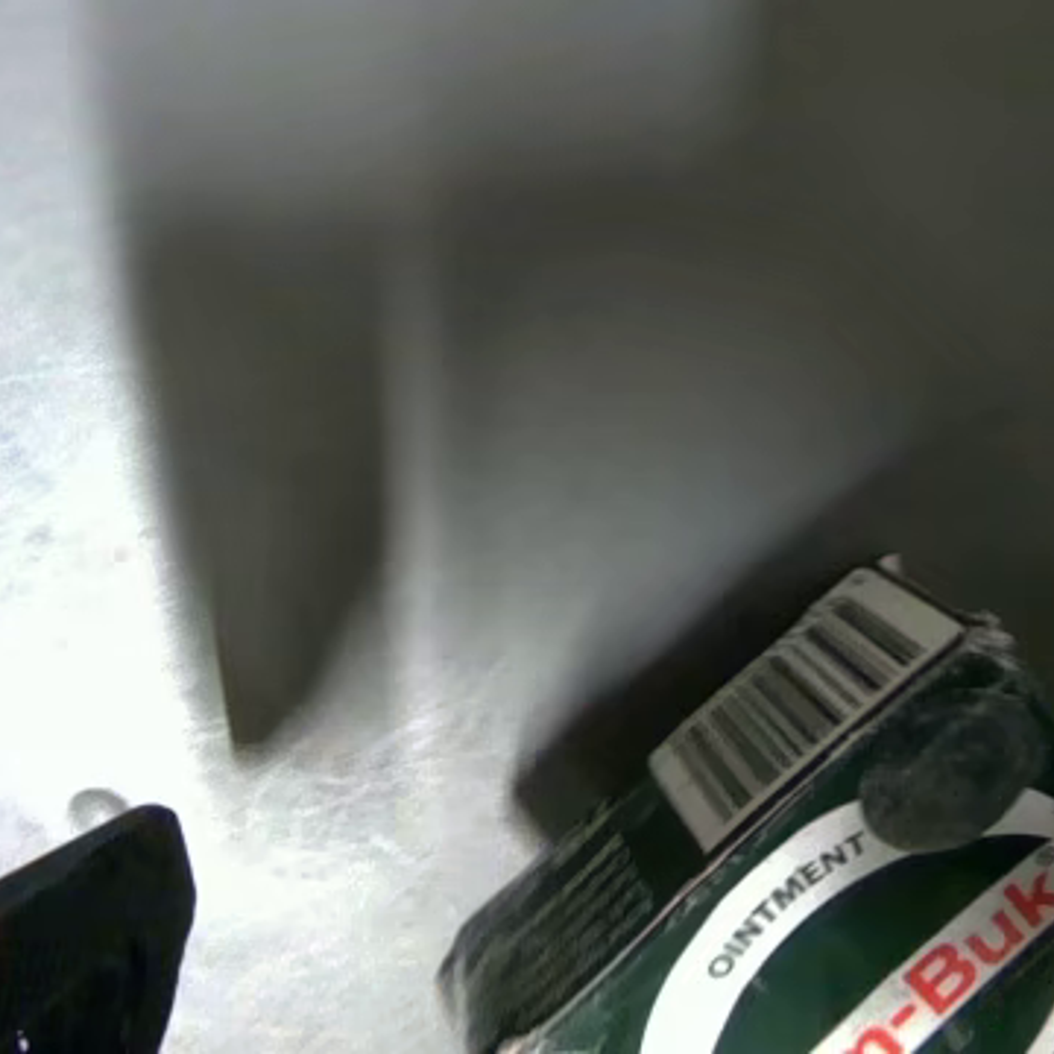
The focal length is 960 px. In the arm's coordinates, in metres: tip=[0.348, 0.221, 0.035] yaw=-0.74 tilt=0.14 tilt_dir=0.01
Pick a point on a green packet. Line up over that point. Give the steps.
Green packet: pixel (821, 894)
Where the gripper would land: (628, 864)
Offset right in the image ≈ 0.016 m
Offset up in the image ≈ 0.005 m (as if seen from straight overhead; perspective puts the point's pixel below the landing spot)
Image right, in the arm's axes = (cos(yaw), sin(yaw)) = (cos(-0.74), sin(-0.74)) = (0.738, -0.674)
Image up, in the arm's axes = (-sin(yaw), cos(yaw)) = (0.674, 0.738)
Move = offset right × image right + offset up × image up = 0.016 × (0.738, -0.674) + 0.005 × (0.674, 0.738) = (0.015, -0.007) m
Goal = tip + move = (0.348, 0.221) + (0.015, -0.007) = (0.363, 0.214) m
Length of the move = √(0.015² + (-0.007)²) = 0.017 m
Already lined up (within 0.02 m)? 0.017 < 0.02, so yes
